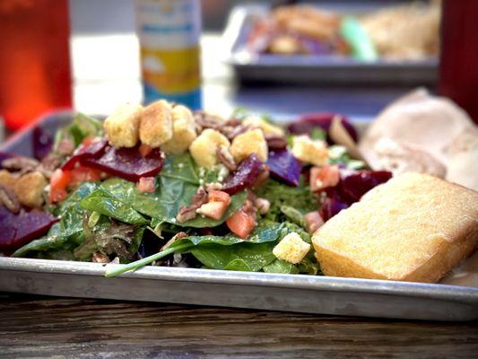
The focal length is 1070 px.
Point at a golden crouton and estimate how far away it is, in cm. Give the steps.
Pixel: (156, 124)
Edges: (151, 145), (162, 100)
Apparent size = √((162 - 151)² + (145 - 100)²) = 46 px
Real size ≈ 2.8 cm
Depth = focal length · real size / apparent size = 1070 · 2.8 / 46 = 65.1 cm
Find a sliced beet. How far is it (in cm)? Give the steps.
Pixel: (127, 162)
Edges: (80, 161), (162, 163)
Apparent size = √((162 - 80)² + (163 - 161)²) = 82 px
Real size ≈ 5.0 cm
Depth = focal length · real size / apparent size = 1070 · 5.0 / 82 = 65.2 cm
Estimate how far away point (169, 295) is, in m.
0.587
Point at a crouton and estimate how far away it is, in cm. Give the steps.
Pixel: (181, 131)
Edges: (176, 153), (186, 107)
Apparent size = √((186 - 176)² + (153 - 107)²) = 47 px
Real size ≈ 2.8 cm
Depth = focal length · real size / apparent size = 1070 · 2.8 / 47 = 63.7 cm
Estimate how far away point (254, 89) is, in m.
1.052
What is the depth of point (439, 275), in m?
0.583
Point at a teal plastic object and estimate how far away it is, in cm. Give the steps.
Pixel: (358, 39)
Edges: (343, 17), (371, 60)
Apparent size = √((371 - 343)² + (60 - 17)²) = 51 px
Real size ≈ 5.2 cm
Depth = focal length · real size / apparent size = 1070 · 5.2 / 51 = 109.1 cm
